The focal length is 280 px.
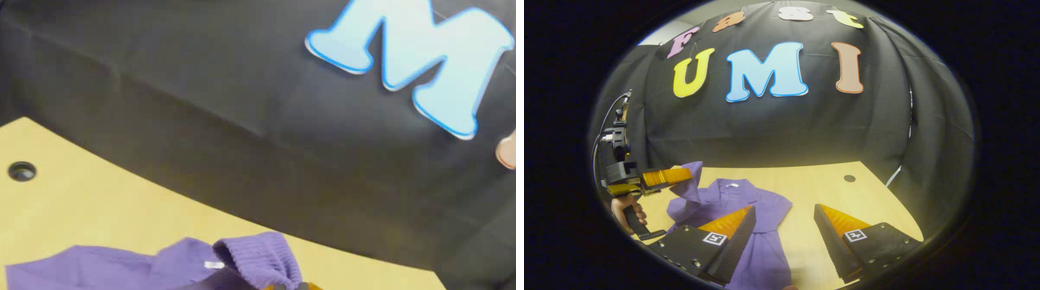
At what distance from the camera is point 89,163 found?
51.0cm

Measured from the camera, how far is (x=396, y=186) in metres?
0.53

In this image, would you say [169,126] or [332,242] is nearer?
[169,126]

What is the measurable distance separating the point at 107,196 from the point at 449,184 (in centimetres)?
73.2

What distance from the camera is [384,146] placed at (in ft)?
1.63

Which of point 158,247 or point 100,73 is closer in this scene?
point 158,247

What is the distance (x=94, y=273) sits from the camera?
0.913 feet

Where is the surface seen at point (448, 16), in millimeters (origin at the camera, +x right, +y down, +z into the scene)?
(376, -311, 406)

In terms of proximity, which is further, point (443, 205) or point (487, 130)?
point (443, 205)

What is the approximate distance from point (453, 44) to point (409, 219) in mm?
469

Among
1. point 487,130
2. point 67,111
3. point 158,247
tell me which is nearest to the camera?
point 158,247

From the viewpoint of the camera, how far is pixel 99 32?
19.43 inches

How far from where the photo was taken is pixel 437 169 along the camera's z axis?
1.676ft

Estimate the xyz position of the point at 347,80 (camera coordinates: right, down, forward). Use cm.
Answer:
(15.6, -13.1, 46.0)

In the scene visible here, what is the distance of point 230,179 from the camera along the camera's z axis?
0.55 m

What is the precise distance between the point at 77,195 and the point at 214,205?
28.9cm

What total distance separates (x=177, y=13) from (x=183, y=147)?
1.006 ft

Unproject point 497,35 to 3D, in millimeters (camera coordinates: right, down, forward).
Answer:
(523, -298, 395)

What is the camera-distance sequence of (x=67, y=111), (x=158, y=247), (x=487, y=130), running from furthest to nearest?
(x=67, y=111)
(x=487, y=130)
(x=158, y=247)

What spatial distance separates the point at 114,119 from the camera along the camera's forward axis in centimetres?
53.2

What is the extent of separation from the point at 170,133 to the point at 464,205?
2.388ft

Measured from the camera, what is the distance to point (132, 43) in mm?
493

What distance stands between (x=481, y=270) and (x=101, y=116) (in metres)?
1.21
